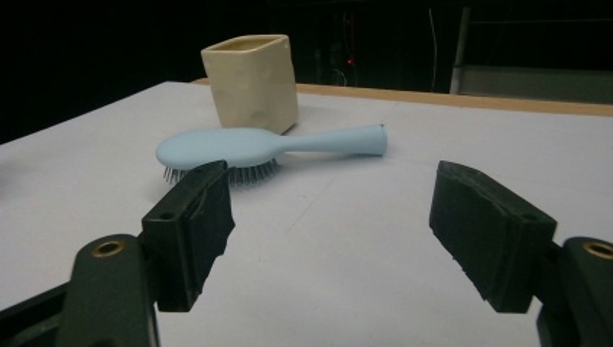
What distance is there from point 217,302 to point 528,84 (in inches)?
66.42

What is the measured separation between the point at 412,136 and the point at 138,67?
1.047 m

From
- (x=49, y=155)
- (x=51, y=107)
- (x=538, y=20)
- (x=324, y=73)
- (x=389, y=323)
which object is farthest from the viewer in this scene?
(x=324, y=73)

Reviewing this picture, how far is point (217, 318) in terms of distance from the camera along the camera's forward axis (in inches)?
7.34

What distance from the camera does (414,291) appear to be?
186mm

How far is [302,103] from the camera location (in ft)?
1.550

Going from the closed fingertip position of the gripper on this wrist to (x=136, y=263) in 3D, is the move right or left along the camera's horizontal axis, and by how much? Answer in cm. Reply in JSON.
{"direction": "left", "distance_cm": 4.3}

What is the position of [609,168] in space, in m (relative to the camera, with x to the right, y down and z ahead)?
(0.250, -0.005, 0.256)

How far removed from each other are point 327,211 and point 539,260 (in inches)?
7.46

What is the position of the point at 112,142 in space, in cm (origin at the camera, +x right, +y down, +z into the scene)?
(-26.5, -4.4, 42.8)

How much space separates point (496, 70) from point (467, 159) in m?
1.457

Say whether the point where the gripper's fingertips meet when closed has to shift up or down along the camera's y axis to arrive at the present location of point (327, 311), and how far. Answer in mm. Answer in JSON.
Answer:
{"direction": "down", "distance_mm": 71}

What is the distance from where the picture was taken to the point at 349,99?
0.466 m

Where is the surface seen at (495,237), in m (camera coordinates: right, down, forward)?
(0.046, 0.015, 0.076)

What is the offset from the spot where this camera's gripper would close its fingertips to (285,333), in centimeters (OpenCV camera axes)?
(-2.0, 8.0, 6.2)

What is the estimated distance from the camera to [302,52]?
1889 millimetres

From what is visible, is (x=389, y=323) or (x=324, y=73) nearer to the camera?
(x=389, y=323)

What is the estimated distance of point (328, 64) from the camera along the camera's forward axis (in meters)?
1.979

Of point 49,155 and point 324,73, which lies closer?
point 49,155

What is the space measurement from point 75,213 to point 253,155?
0.590 feet

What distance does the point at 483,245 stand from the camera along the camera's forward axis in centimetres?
8.0

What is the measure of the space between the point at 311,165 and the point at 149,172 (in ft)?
0.590

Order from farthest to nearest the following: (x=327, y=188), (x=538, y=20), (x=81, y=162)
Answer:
(x=538, y=20) > (x=81, y=162) > (x=327, y=188)

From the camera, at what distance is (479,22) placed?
1428 mm

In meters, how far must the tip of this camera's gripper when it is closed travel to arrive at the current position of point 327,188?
0.171

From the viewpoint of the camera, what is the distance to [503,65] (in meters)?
1.459
